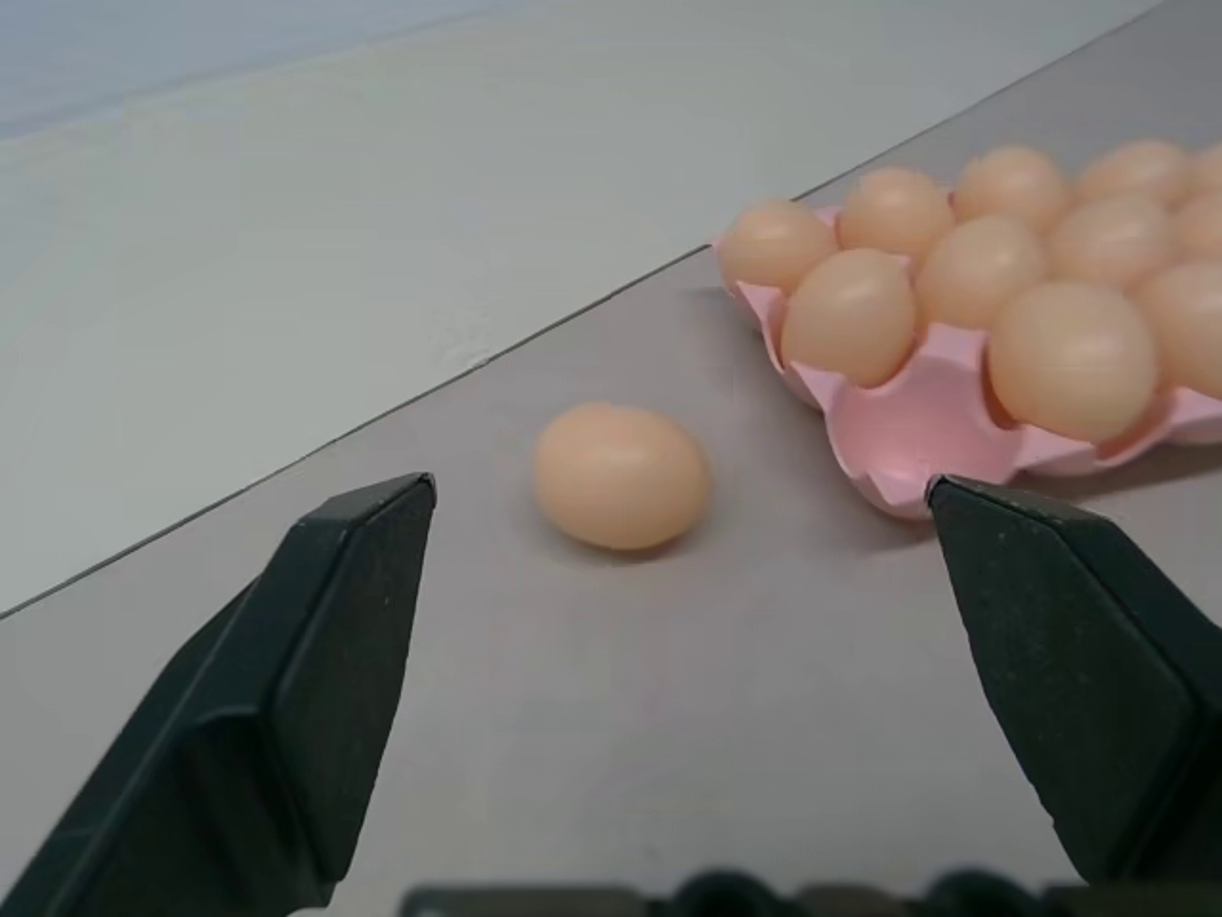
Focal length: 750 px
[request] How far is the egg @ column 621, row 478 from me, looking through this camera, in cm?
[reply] roughly 18.8 cm
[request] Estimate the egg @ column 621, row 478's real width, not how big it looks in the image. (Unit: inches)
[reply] roughly 1.9 in
